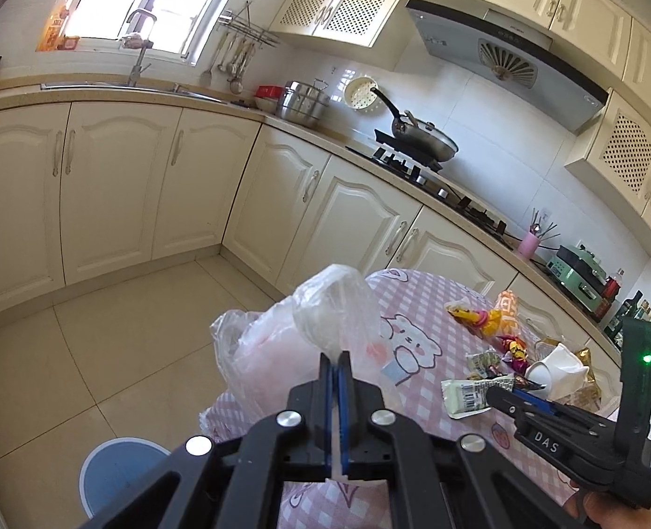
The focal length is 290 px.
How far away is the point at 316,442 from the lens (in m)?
0.070

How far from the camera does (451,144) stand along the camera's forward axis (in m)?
1.082

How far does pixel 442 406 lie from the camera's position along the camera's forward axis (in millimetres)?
209

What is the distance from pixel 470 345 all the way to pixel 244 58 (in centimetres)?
188.0

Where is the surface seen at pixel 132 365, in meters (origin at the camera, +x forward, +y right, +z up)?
(0.770, -0.654, -0.325)

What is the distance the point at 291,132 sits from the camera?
114.2cm

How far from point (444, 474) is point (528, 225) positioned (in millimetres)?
1545

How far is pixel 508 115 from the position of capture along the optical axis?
1.136 meters

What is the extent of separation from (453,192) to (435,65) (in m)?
0.884

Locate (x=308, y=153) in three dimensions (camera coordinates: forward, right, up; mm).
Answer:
(1124, -69, 454)

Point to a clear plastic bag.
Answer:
(281, 336)

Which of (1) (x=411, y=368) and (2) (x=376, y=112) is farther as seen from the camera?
(2) (x=376, y=112)

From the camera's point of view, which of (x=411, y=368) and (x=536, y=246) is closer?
(x=411, y=368)

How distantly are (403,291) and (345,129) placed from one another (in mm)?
1479

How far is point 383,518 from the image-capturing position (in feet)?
0.387

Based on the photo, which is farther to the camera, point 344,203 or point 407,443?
point 344,203

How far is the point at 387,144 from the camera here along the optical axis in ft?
3.705

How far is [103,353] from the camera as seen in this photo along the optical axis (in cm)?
73.7
